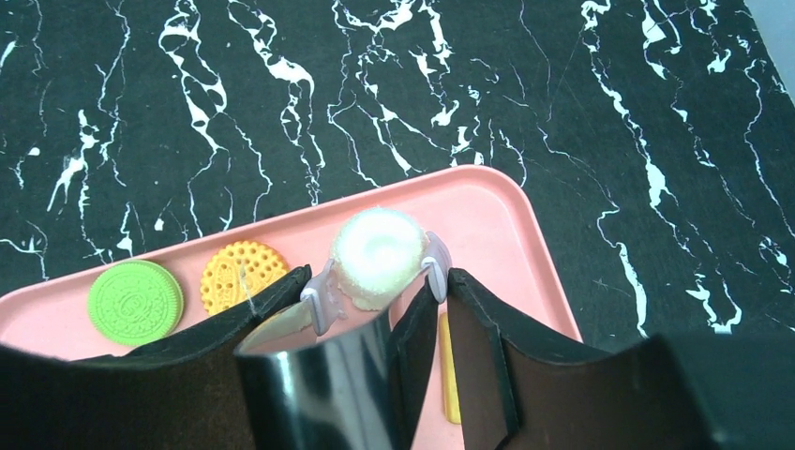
**In a straight line, how far is the round green pastry at (136, 302) from the fingertips?
Options: 24.4 centimeters | 14.2 centimeters | 8.2 centimeters**
14.2 centimeters

**Distance from the end of the fingers to the pink tray at (465, 201), please.
Options: 1.9 centimeters | 10.6 centimeters | 6.0 centimeters | 3.4 centimeters**
10.6 centimeters

**do i go right to grab the yellow dotted biscuit at (249, 262)?
Options: Yes | No**
No

**Still short of the yellow dotted biscuit at (249, 262) after the jaws advance 2 centimeters straight ahead?
Options: No | Yes**
Yes

